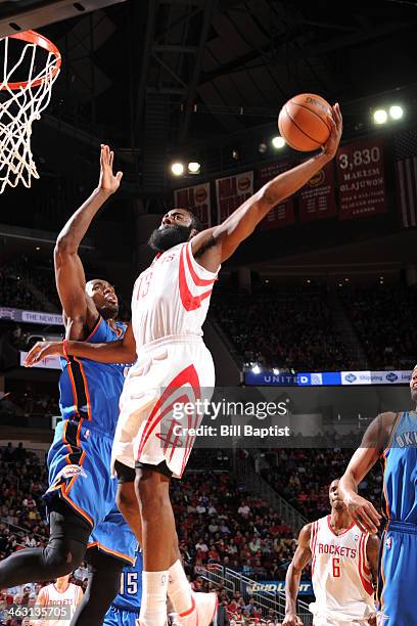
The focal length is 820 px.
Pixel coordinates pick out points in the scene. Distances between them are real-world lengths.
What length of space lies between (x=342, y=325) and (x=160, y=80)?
9.56 m

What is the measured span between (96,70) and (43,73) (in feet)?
61.3

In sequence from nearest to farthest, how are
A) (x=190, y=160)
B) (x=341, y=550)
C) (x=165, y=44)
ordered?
1. (x=341, y=550)
2. (x=165, y=44)
3. (x=190, y=160)

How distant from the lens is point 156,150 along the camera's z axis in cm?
2322

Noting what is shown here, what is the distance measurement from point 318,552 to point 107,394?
3.35 meters

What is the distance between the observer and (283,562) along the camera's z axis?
17391mm

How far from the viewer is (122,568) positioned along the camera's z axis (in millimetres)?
4316

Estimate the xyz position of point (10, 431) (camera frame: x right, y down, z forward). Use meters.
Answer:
(-5.51, 3.29, 22.78)

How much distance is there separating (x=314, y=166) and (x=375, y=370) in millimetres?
20800

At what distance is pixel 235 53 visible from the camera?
24859 mm

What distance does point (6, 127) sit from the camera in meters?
6.29

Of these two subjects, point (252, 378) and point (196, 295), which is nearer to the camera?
point (196, 295)

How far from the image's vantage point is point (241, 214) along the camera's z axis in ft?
11.5

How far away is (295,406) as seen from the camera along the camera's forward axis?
23500mm

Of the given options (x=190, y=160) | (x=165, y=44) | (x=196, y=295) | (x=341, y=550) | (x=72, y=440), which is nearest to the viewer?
(x=196, y=295)

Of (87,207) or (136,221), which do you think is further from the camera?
(136,221)

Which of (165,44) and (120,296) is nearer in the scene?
(165,44)

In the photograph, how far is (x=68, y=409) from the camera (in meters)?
4.49

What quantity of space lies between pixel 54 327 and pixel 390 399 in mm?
10478

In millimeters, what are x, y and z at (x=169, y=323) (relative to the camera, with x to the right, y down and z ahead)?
(-172, 47, 3574)

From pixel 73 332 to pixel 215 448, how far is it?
19.4m

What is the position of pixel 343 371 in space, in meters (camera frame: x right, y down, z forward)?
(3.89, 1.69, 23.50)

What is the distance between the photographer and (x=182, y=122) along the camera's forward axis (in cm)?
2308
